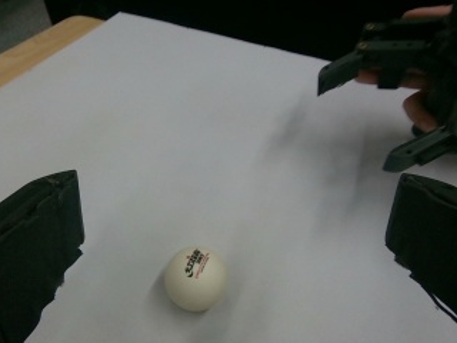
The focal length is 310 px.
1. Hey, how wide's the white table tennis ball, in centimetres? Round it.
4
